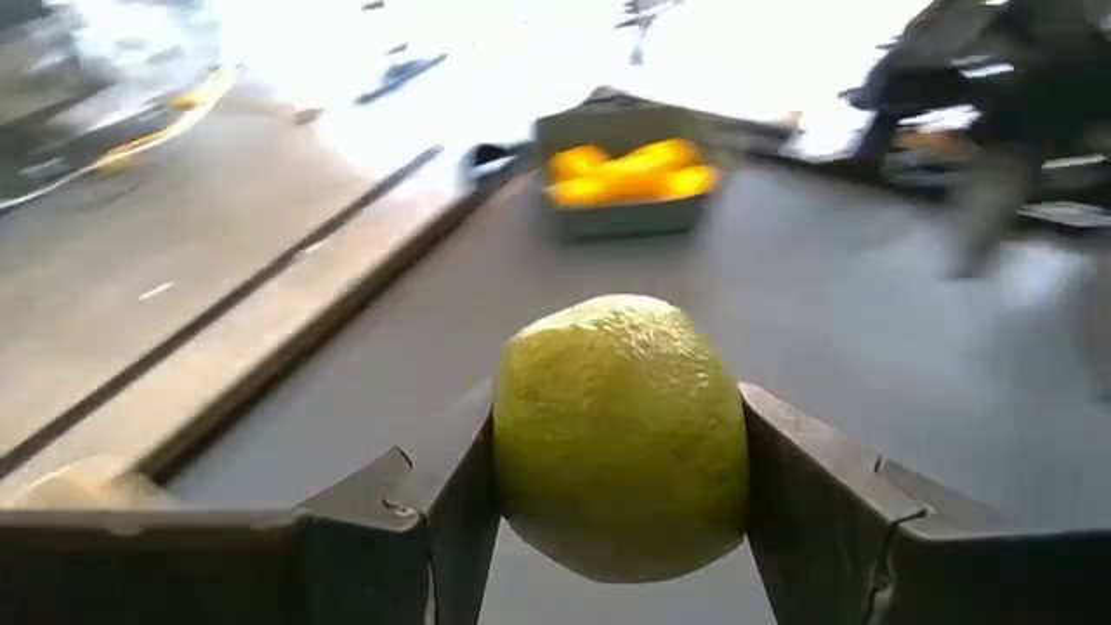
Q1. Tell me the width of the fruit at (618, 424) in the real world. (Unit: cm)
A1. 4.0

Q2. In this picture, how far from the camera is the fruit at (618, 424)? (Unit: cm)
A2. 8.3

